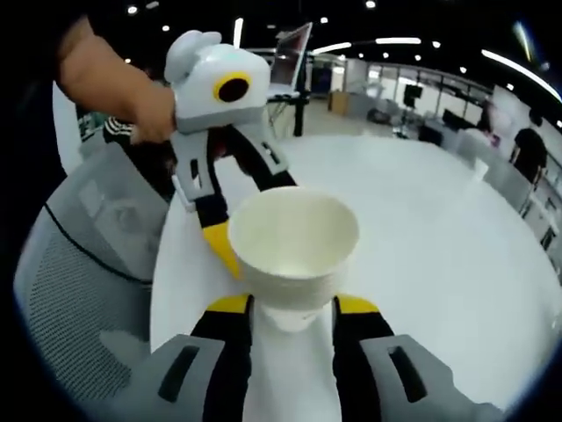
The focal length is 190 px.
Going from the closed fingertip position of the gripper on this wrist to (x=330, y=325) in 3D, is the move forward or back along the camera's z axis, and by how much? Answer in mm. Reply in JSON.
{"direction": "forward", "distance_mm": 31}

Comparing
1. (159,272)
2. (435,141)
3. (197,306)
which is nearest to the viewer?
(197,306)

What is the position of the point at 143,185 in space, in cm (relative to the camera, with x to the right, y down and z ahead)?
(-25.7, -4.8, 24.8)

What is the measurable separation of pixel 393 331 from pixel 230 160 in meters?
0.469

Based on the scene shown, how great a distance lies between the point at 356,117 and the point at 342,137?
16.091 ft

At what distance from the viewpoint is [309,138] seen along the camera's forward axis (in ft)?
1.921

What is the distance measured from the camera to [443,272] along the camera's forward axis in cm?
19.7

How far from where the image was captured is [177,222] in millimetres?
262

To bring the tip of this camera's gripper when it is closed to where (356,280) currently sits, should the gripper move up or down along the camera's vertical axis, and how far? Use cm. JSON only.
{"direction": "down", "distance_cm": 2.3}

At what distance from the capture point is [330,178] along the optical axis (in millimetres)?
380

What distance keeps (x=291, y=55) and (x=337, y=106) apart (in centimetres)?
493.3

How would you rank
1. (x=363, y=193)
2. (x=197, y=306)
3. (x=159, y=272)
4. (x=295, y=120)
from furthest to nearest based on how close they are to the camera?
(x=295, y=120) > (x=363, y=193) > (x=159, y=272) > (x=197, y=306)

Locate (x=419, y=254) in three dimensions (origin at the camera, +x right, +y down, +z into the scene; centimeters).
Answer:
(19.3, 6.2, 22.6)

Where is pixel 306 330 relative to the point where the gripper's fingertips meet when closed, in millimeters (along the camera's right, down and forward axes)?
(4, 58, 28)

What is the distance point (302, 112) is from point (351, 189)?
0.477 m

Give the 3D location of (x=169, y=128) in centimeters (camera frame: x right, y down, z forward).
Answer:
(-10.5, -7.3, 12.5)

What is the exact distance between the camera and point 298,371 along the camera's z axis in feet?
0.401

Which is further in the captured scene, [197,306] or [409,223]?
[409,223]

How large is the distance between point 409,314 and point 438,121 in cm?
521.4

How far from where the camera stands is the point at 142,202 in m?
0.239

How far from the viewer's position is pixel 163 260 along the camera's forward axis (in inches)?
8.04

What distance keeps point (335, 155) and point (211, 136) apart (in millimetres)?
395

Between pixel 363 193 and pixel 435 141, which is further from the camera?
pixel 435 141

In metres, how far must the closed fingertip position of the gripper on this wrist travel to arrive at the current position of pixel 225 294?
0.104

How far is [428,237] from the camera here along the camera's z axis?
0.825 ft

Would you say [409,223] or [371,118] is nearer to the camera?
[409,223]

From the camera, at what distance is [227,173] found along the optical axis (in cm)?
38.3
